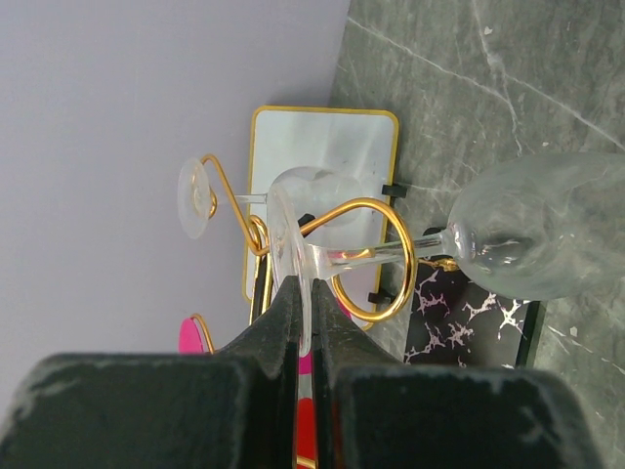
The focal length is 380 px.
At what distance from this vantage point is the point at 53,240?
49.2 cm

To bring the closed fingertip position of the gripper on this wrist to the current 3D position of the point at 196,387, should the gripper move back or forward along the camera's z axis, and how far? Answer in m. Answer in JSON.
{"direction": "back", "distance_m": 0.117}

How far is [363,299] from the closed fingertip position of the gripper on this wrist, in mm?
392

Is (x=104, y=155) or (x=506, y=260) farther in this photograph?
(x=104, y=155)

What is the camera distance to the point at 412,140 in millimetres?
493

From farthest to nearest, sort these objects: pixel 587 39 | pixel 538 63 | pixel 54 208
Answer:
pixel 54 208
pixel 538 63
pixel 587 39

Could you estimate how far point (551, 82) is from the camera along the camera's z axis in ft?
1.162

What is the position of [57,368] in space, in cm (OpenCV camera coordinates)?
(-2.2, 1.2, 3.3)

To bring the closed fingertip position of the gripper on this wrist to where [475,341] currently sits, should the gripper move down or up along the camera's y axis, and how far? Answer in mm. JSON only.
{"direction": "down", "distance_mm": 95}

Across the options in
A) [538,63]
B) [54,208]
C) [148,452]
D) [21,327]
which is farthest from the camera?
[21,327]

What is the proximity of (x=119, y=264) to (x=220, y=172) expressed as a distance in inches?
13.16

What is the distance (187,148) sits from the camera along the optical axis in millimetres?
539

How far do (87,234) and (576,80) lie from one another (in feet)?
1.913

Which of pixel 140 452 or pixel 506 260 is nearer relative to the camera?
pixel 140 452

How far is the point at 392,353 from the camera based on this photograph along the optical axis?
0.544 metres

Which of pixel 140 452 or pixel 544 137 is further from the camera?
pixel 544 137

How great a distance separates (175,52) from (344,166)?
10.18 inches

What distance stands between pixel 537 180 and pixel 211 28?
0.464 metres

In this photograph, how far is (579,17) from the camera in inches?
13.12

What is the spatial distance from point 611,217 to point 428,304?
0.313 meters

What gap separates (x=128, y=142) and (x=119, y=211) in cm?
9.7

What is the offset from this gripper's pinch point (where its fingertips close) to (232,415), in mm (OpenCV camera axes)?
(-8, -3, -116)

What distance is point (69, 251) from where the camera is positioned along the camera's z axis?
508mm

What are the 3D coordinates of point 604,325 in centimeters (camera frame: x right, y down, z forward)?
(25.6, 7.8, 33.1)

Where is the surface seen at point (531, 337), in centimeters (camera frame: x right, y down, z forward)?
(22.1, 10.1, 38.1)

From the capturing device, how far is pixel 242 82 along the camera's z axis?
54.3cm

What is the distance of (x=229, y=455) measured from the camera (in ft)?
0.105
